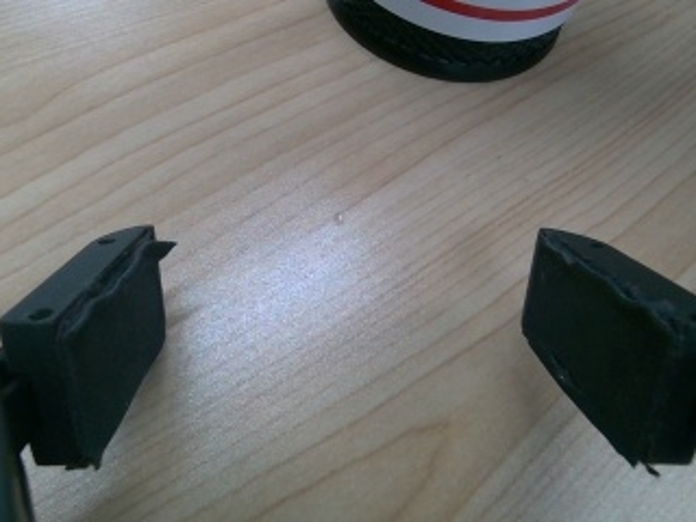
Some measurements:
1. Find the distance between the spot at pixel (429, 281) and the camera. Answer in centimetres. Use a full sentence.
Relative to the camera, the spot at pixel (429, 281) sits at a depth of 11.8 cm.
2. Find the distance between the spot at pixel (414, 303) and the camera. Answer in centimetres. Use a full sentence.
Relative to the camera, the spot at pixel (414, 303) sits at a depth of 11.5 cm.
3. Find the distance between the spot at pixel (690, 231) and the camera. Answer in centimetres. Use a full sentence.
Relative to the camera, the spot at pixel (690, 231) sits at a depth of 13.9 cm.
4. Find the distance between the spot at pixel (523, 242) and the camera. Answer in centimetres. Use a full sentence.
Relative to the camera, the spot at pixel (523, 242) sits at a depth of 12.8 cm.
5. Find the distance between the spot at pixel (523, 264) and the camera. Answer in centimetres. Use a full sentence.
Relative to the camera, the spot at pixel (523, 264) sits at a depth of 12.5 cm.
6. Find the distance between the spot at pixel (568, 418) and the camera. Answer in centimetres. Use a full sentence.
Relative to the camera, the spot at pixel (568, 418) sits at a depth of 10.9 cm.
